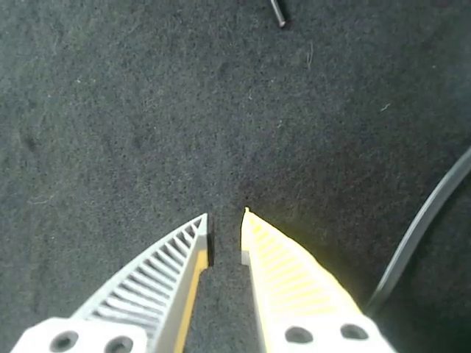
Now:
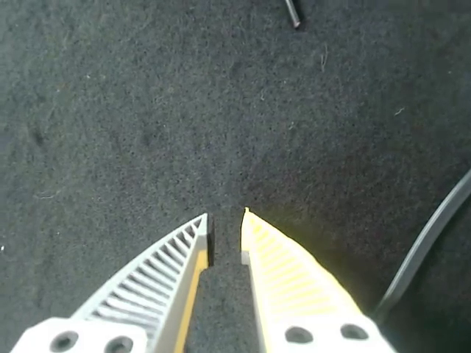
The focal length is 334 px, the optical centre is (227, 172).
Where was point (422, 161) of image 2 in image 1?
[409, 155]
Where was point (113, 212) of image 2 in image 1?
[106, 215]
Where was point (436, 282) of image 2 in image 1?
[426, 274]
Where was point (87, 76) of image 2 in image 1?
[78, 81]
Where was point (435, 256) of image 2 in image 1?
[425, 249]
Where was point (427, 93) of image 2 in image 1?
[412, 87]
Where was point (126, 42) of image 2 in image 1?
[115, 46]
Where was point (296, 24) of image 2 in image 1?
[281, 23]
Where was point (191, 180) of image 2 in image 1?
[183, 181]
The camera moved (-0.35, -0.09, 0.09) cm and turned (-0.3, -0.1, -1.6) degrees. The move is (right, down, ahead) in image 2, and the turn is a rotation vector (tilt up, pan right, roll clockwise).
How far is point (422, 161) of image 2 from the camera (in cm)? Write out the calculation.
Same point in image 1: (409, 155)
Lens distortion: small
Without the rotation = (409, 155) rotated by (0.3, 0.1, 1.6) degrees = (410, 158)
Shift in x = 410 - 422 = -12 px
Pixels from centre = 410 - 227 = 183 px
Depth = (focal length * move right - pixels from centre * move ahead) / shift = (334 * (-0.35) - 183 * 0.09) / (-12) = (-116.9 - 16.47) / (-12) = -133.37 / (-12) = 11.1 cm
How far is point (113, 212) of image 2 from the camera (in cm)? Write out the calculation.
Same point in image 1: (106, 215)
Lens distortion: small
Without the rotation = (106, 215) rotated by (0.3, 0.1, 1.6) degrees = (106, 210)
Shift in x = 106 - 113 = -7 px, too small to triangulate
Depth ≈ 15.8 cm
